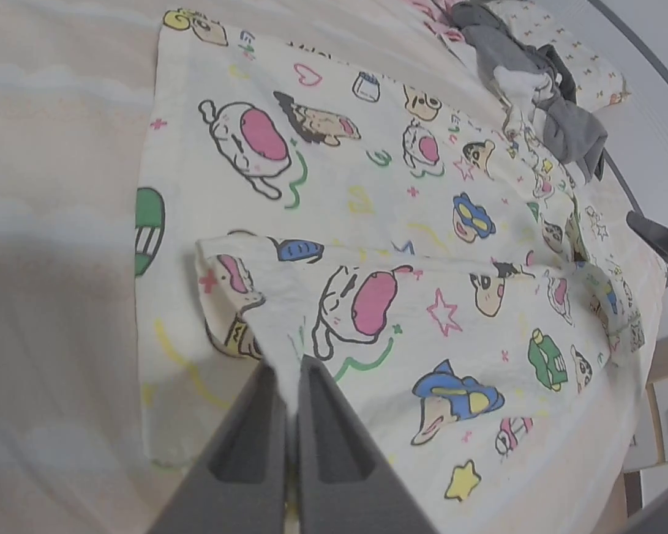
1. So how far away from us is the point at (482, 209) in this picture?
I'd say 24.5 cm.
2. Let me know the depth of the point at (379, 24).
About 32.4 cm.
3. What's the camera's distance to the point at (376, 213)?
The camera is 17.4 cm from the point at (376, 213).
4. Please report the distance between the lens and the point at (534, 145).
The depth is 39.2 cm.
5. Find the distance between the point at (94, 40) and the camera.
Around 11.6 cm.
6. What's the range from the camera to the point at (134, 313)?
Roughly 9.9 cm.
